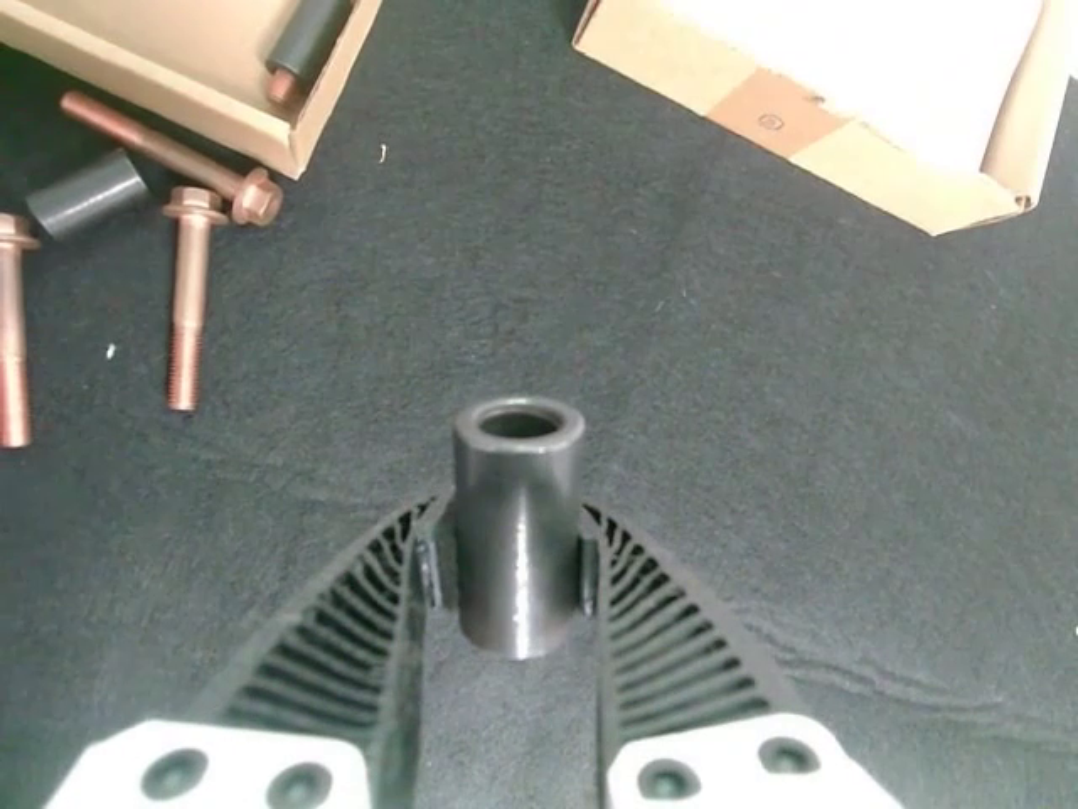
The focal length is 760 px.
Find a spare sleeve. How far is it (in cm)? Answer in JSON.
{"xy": [88, 192], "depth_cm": 24.4}
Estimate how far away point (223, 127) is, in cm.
24.4
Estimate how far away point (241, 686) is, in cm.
8.3
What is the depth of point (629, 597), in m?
0.103
